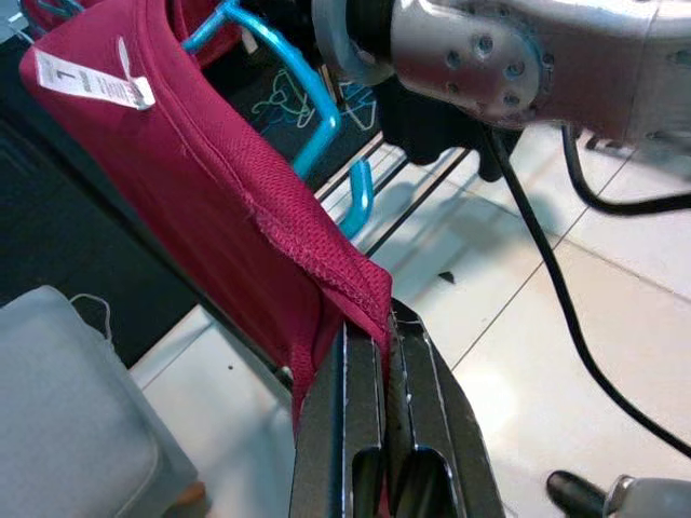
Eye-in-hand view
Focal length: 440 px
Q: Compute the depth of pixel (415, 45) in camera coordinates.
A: 7.0 inches
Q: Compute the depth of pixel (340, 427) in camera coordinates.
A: 2.6 inches
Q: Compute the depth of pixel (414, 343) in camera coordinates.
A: 3.1 inches
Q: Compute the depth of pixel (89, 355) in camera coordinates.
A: 33.3 inches
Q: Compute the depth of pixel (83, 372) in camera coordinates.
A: 31.6 inches
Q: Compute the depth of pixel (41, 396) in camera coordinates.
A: 30.8 inches
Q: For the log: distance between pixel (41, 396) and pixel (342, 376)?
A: 36.4 inches
